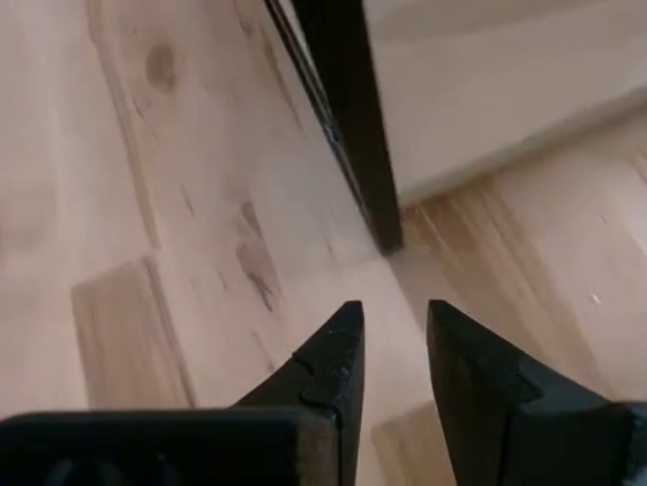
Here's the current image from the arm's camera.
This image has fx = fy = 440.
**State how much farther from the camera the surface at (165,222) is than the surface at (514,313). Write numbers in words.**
five centimetres

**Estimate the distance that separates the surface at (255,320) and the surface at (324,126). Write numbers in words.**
nine centimetres

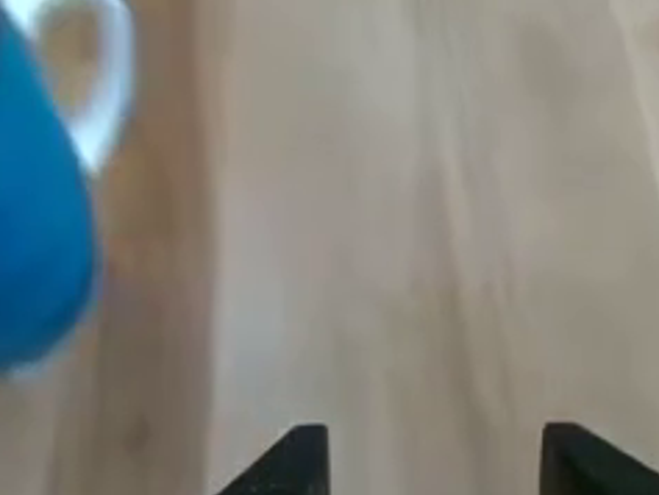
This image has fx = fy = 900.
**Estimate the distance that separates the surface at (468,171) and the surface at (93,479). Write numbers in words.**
fourteen centimetres

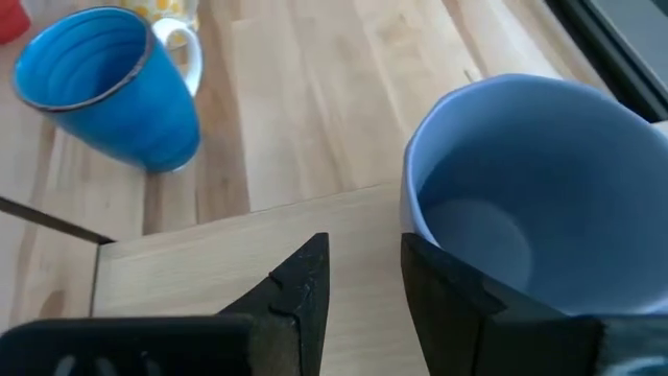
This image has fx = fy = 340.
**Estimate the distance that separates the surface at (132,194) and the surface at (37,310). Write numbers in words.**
ten centimetres

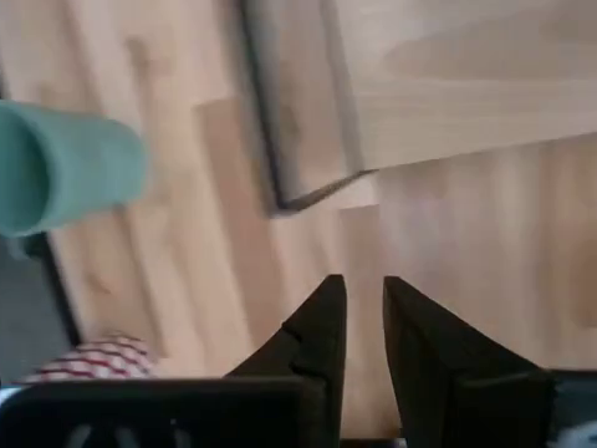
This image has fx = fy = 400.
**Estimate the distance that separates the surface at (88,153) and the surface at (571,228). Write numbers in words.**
thirty-four centimetres

